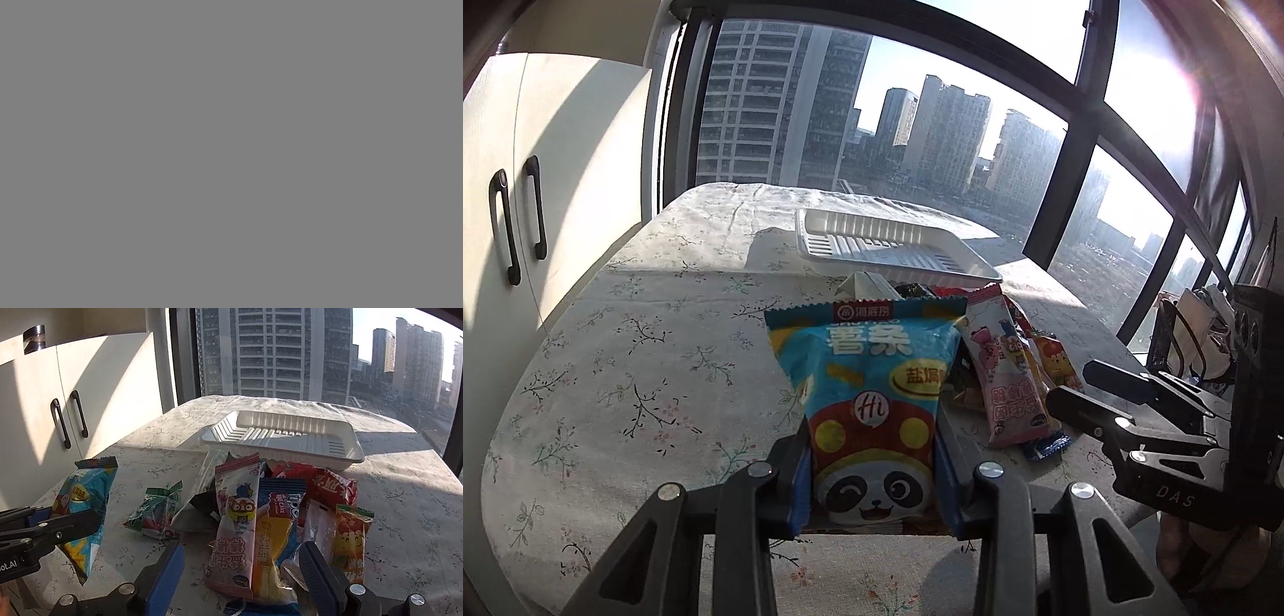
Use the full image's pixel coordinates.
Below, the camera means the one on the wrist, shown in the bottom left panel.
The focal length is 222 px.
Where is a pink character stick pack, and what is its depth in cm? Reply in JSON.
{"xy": [237, 524], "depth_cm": 17.2}
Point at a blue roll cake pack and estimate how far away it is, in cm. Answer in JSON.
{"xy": [276, 538], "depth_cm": 17.4}
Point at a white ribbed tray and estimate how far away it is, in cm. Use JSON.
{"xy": [284, 438], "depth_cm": 44.1}
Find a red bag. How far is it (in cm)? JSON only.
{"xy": [323, 484], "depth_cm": 24.3}
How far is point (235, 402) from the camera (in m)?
0.690
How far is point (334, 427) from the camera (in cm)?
45.2
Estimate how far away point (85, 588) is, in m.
0.169
